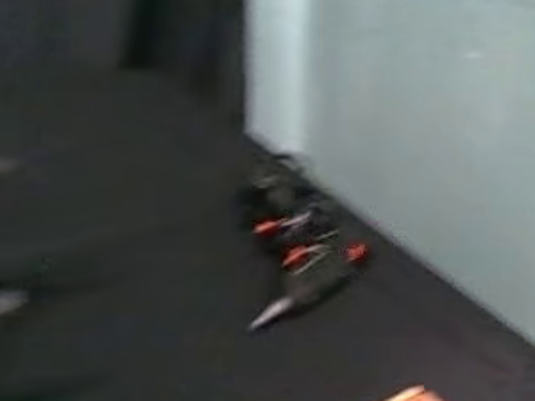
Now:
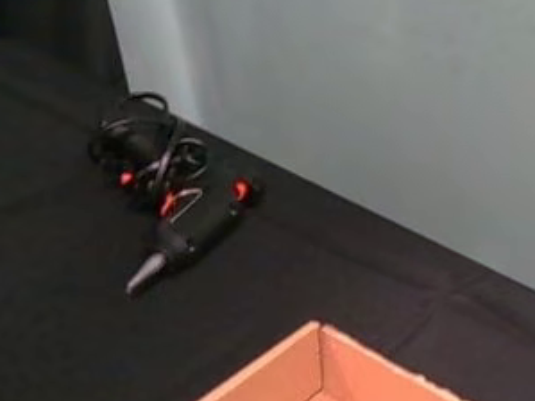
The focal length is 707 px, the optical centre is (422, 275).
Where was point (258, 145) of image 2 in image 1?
[350, 197]
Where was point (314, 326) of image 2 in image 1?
[417, 390]
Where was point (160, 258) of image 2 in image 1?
[282, 304]
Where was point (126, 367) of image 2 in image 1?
[246, 394]
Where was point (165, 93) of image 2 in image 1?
[274, 133]
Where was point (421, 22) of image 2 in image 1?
[526, 120]
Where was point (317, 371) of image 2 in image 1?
out of view
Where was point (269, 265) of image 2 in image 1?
[371, 326]
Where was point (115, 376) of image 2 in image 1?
[237, 400]
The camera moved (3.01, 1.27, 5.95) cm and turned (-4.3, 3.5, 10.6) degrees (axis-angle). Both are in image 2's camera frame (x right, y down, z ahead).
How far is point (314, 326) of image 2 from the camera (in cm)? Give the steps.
In image 1: (417, 390)
Lens distortion: small
Corrected for the turn = (417, 390) rotated by (4.3, -3.5, -10.6) degrees = (390, 339)
Shift in x = 390 − 314 = 76 px
Pixels from centre = 390 − 422 = -32 px
Depth = (focal length × move right − pixels from centre × move ahead) / shift = (707 × 3.01 − (-32) × 5.95) / 76 = (2128.07 − (-190.4)) / 76 = 2318.47 / 76 = 30.5 cm
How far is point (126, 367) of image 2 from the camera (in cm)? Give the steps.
In image 1: (246, 394)
Lens distortion: small
Corrected for the turn = (246, 394) rotated by (4.3, -3.5, -10.6) degrees = (222, 376)
Shift in x = 222 − 126 = 96 px
Pixels from centre = 222 − 422 = -200 px
Depth = (focal length × move right − pixels from centre × move ahead) / shift = (707 × 3.01 − (-200) × 5.95) / 96 = (2128.07 − (-1190)) / 96 = 3318.07 / 96 = 34.6 cm
